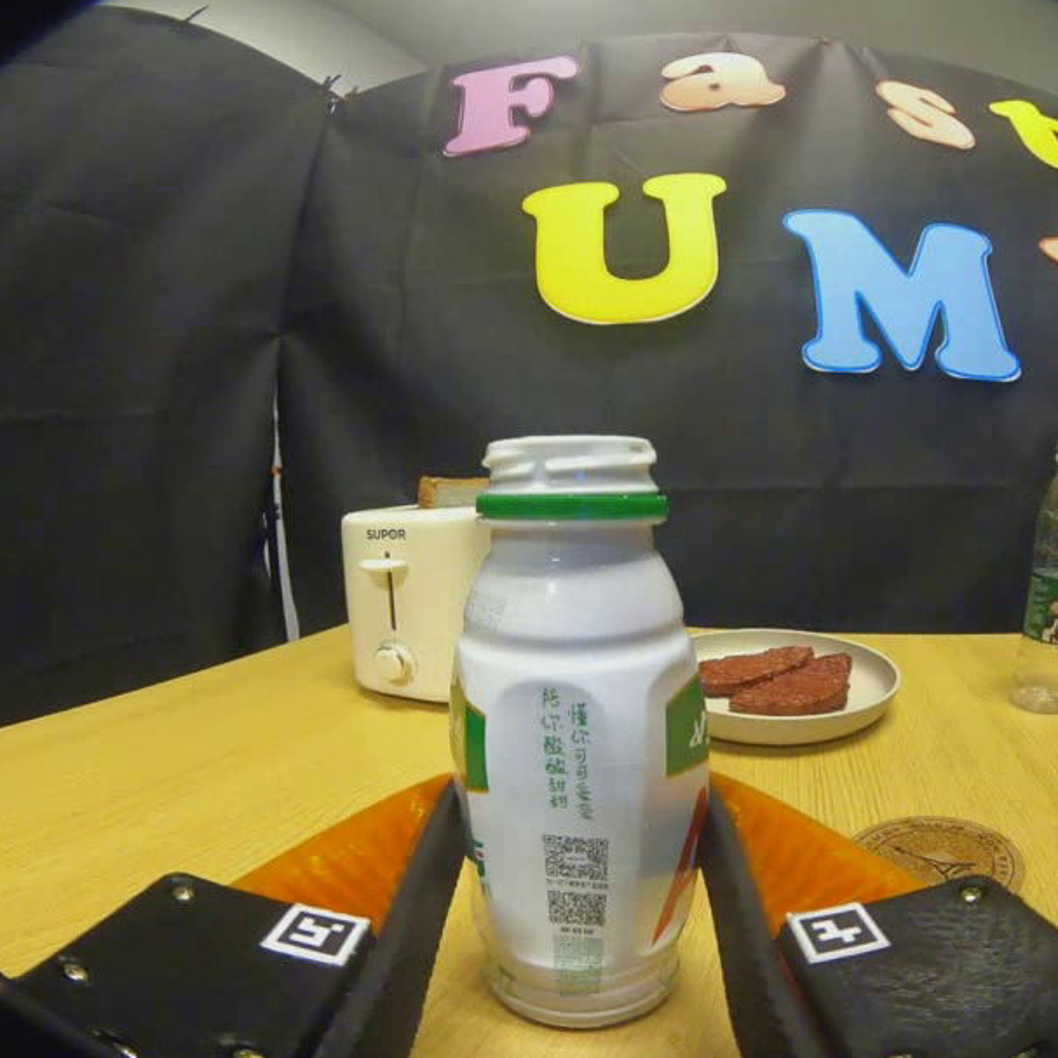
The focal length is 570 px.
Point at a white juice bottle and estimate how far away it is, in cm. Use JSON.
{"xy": [576, 729], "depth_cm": 9.5}
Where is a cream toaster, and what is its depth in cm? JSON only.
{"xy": [406, 598], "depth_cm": 36.7}
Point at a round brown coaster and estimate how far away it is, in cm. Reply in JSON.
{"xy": [942, 851], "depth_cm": 16.4}
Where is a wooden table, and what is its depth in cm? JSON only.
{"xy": [154, 781], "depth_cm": 22.8}
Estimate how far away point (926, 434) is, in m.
0.62
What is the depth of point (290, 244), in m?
0.77
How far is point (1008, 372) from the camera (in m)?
0.57
